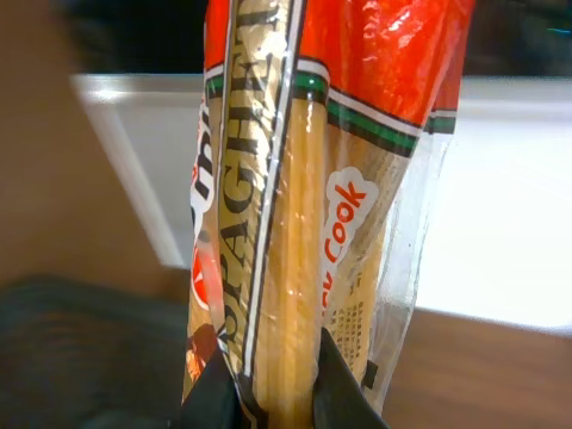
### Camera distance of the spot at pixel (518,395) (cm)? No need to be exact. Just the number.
56

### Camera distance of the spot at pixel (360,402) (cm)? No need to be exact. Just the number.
6

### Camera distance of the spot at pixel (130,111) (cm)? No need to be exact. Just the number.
59

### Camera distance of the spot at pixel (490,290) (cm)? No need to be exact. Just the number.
62

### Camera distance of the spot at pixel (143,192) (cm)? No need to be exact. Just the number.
67

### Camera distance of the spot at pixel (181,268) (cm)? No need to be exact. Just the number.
79

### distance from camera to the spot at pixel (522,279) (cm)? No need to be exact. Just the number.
59

